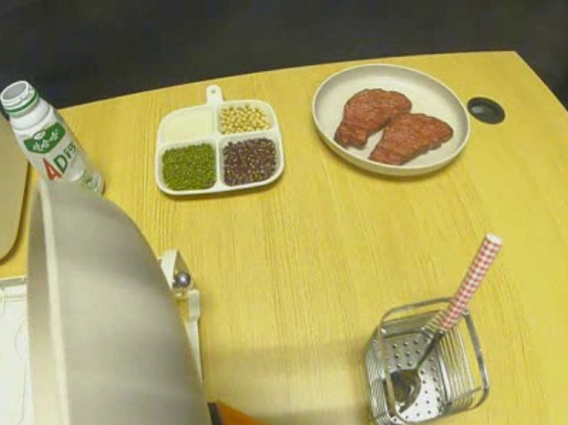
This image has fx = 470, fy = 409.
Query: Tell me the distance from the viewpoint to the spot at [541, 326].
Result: The distance from the camera to the spot at [541, 326] is 418 millimetres.
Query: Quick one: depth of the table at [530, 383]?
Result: The distance between the lens and the table at [530, 383] is 384 millimetres.
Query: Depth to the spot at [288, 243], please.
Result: From the viewpoint of this photo, the spot at [288, 243] is 499 millimetres away.
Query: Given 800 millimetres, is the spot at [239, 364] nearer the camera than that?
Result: yes
